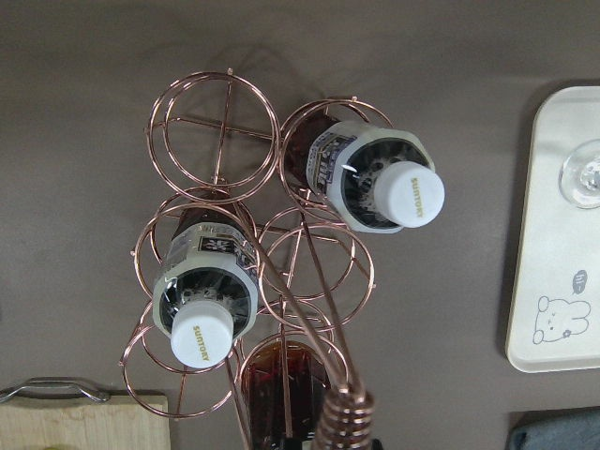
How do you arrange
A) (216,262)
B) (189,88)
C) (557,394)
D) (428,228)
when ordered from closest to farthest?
(216,262)
(189,88)
(428,228)
(557,394)

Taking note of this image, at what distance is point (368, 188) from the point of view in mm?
232

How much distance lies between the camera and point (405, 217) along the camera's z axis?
20.8 cm

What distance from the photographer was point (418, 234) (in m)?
0.441

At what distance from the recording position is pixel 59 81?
37.4cm

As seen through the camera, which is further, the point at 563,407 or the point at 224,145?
the point at 563,407

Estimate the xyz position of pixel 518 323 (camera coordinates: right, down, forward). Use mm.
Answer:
(241, 106, 480)

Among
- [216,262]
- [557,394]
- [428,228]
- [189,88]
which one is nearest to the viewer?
[216,262]

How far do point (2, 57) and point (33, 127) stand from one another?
61 mm

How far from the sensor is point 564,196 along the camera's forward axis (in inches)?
17.22

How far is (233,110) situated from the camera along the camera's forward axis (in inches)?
15.43

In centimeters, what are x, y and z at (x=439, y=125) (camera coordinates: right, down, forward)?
(13.0, -9.6, 40.9)

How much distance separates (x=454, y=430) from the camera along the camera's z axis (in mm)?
519

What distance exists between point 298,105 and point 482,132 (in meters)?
0.177

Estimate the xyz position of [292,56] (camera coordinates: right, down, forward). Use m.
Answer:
(-0.007, -0.150, 0.382)

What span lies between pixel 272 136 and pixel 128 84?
0.132 meters

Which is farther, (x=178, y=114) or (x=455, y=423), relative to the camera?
(x=455, y=423)

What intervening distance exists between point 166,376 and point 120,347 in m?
0.058

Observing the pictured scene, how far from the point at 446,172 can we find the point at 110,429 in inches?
17.33

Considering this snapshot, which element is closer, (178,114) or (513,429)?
(178,114)

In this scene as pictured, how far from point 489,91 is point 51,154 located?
1.326 ft

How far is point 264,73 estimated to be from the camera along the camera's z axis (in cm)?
38.4

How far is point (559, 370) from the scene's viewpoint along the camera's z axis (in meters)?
0.502
